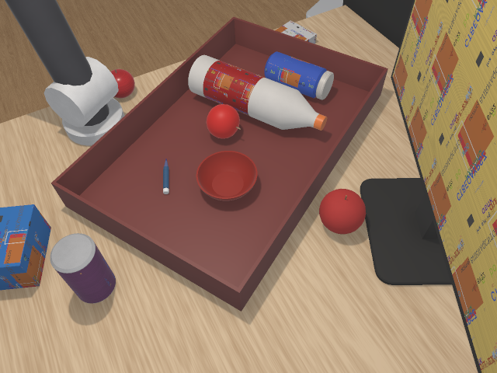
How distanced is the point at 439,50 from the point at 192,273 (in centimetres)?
51.7

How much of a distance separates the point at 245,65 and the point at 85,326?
0.693 metres

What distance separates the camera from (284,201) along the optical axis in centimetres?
83.4

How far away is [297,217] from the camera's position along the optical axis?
78.3 centimetres

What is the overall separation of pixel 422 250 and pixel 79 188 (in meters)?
0.643

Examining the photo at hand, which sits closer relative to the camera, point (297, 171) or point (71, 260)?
point (71, 260)

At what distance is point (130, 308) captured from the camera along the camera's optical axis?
2.358 feet

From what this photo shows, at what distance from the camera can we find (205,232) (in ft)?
2.616

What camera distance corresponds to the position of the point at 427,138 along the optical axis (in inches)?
28.11

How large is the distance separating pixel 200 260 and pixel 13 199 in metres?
0.401

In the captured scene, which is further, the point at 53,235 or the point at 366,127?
the point at 366,127

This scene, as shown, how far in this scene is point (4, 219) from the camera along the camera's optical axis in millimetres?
736

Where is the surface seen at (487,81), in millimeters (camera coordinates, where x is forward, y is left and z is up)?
(527, -287, 127)

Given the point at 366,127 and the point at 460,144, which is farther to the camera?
the point at 366,127

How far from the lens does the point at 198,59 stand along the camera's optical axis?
3.147 feet

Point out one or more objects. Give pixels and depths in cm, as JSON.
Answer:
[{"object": "can", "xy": [83, 267], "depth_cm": 63.4}, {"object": "bowl", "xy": [227, 175], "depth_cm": 87.1}]

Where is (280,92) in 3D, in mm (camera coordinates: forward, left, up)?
(888, -65, 190)

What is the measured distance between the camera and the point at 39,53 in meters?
0.793
